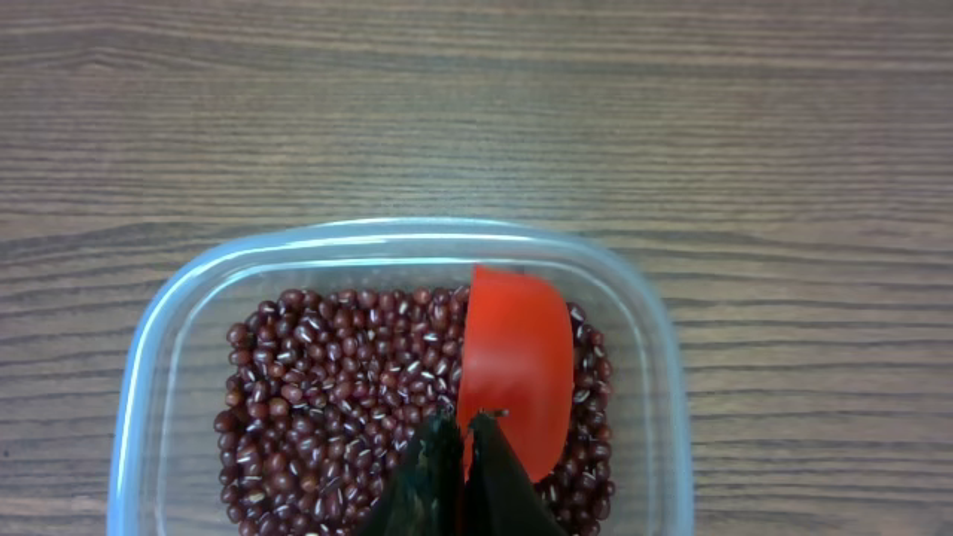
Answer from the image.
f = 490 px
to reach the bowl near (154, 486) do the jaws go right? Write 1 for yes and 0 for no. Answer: 0
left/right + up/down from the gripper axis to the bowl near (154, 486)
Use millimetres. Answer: left: 90, then down: 42
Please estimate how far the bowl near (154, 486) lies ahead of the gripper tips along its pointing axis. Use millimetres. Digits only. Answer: 25
